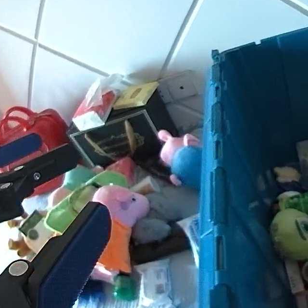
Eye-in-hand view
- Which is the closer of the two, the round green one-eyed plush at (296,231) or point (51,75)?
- The round green one-eyed plush at (296,231)
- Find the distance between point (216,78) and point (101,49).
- 44.2 cm
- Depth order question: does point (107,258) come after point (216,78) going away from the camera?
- Yes
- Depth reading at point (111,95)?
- 70.1 cm
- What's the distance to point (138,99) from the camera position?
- 68.1 cm
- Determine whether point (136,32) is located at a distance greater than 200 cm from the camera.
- No
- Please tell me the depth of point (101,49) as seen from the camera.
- 73.6 cm
